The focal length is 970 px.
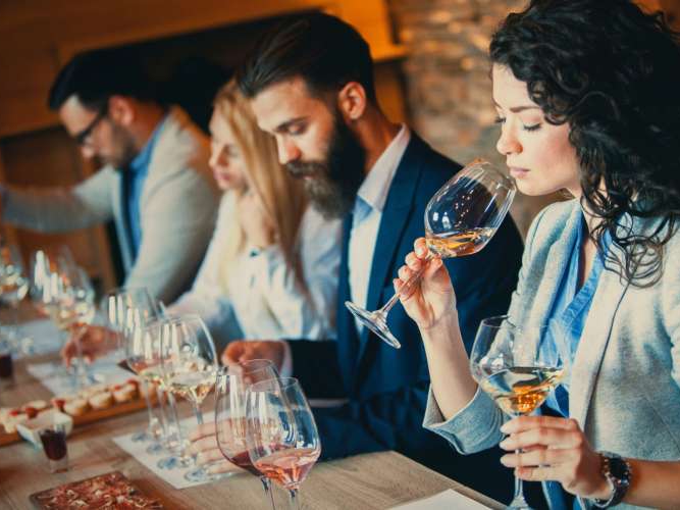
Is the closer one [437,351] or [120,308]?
[437,351]

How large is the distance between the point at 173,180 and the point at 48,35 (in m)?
1.83

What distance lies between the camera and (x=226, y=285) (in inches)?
120

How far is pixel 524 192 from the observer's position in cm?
155

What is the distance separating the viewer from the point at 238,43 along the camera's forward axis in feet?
17.8

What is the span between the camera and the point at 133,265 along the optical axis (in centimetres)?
406

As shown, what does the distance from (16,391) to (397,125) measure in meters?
1.15

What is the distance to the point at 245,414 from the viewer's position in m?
1.23

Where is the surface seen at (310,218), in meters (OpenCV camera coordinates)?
(-0.08, -0.10, 2.74)

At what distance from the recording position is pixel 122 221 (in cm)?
395

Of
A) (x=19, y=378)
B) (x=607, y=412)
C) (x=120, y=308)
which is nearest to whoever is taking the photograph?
(x=607, y=412)

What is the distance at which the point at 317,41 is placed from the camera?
2289 millimetres

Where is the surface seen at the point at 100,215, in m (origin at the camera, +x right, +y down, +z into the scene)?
(-1.06, -0.17, 4.29)

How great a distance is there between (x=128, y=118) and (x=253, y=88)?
1.55 m

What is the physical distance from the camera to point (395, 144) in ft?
7.43

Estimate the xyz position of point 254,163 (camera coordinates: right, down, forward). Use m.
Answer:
(-0.25, -0.27, 2.83)

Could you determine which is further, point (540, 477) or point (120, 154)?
point (120, 154)

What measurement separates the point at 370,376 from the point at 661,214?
3.04ft

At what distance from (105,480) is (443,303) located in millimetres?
654

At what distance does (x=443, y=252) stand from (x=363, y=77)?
843 mm

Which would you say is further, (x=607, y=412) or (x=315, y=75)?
(x=315, y=75)

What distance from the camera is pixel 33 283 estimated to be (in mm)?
2737

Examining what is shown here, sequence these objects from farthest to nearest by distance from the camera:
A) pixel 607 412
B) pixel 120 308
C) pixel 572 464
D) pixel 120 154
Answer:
pixel 120 154 → pixel 120 308 → pixel 607 412 → pixel 572 464
